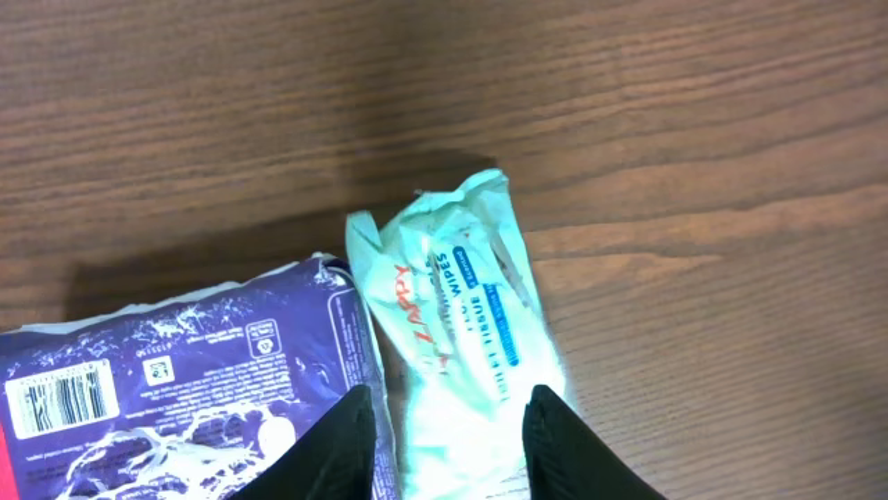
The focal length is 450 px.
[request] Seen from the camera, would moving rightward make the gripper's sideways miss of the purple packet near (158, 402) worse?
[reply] Yes
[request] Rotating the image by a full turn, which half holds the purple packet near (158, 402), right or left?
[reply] Left
